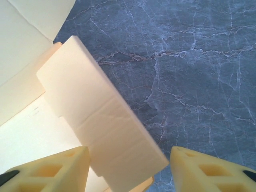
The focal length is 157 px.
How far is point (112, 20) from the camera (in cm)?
14.5
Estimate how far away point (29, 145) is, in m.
0.137
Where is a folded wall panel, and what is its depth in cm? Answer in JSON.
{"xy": [100, 120], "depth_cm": 9.1}
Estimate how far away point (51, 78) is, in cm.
9.9
